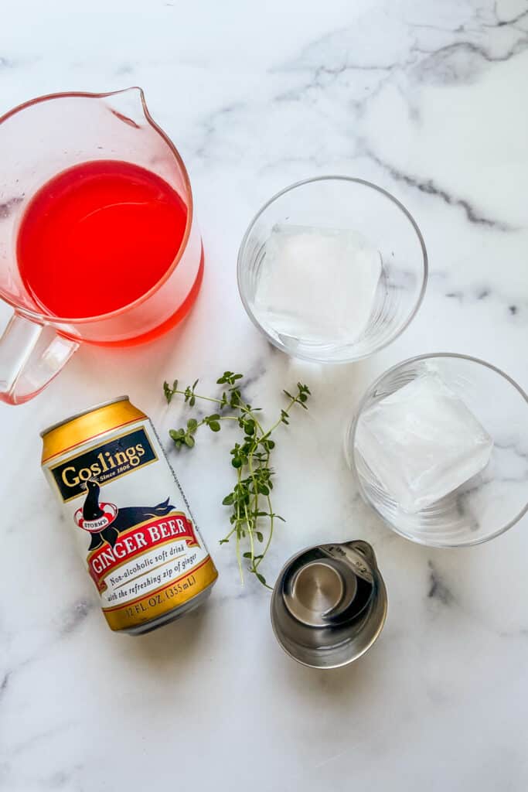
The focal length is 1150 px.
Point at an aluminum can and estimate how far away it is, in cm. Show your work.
Pixel: (128, 515)
Edges: (86, 410), (171, 619)
Size in the image = √((171 - 86)² + (619 - 410)²) = 226 px
Real size ≈ 11.3 cm
Distance from the camera = focal length × real size / size in the image = 1150 × 11.3 / 226 = 57.5 cm
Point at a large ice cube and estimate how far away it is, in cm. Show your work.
Pixel: (422, 442)
Edges: (357, 427), (488, 459)
Size in the image = √((488 - 357)² + (459 - 427)²) = 135 px
Real size ≈ 7.0 cm
Distance from the camera = focal length × real size / size in the image = 1150 × 7.0 / 135 = 59.6 cm
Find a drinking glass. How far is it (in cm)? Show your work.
Pixel: (370, 227)
Edges: (274, 196), (411, 317)
Size in the image = √((411 - 274)² + (317 - 196)²) = 183 px
Real size ≈ 9.7 cm
Distance from the camera = focal length × real size / size in the image = 1150 × 9.7 / 183 = 61.0 cm
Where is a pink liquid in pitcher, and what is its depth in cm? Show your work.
Pixel: (100, 239)
Edges: (23, 281), (179, 198)
Size in the image = √((179 - 23)² + (281 - 198)²) = 177 px
Real size ≈ 9.3 cm
Distance from the camera = focal length × real size / size in the image = 1150 × 9.3 / 177 = 60.4 cm
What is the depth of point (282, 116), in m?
0.643
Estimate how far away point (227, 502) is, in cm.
61.6
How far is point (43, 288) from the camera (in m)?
0.600
